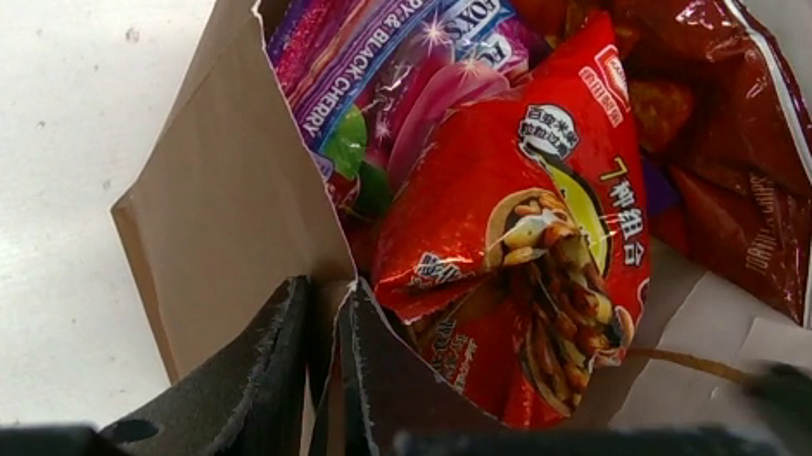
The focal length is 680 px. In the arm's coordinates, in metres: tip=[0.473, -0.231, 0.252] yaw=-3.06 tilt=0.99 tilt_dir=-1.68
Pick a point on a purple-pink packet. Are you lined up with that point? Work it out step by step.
Purple-pink packet: at (393, 9)
Where the gripper would land, going straight down: (326, 282)
Offset right in the image ≈ 0.030 m
Offset up in the image ≈ 0.080 m
Image right, in the arm's axes = (cos(yaw), sin(yaw)) = (cos(-3.06), sin(-3.06)) = (-0.997, -0.082)
Image up, in the arm's axes = (-sin(yaw), cos(yaw)) = (0.082, -0.997)
Move = offset right × image right + offset up × image up = 0.030 × (-0.997, -0.082) + 0.080 × (0.082, -0.997) = (-0.023, -0.082) m
New position = tip + move = (0.473, -0.231) + (-0.023, -0.082) = (0.450, -0.313) m
Distance to move = √((-0.023)² + (-0.082)²) = 0.085 m
Lined up (within 0.02 m)? 0.085 ≥ 0.02, so no
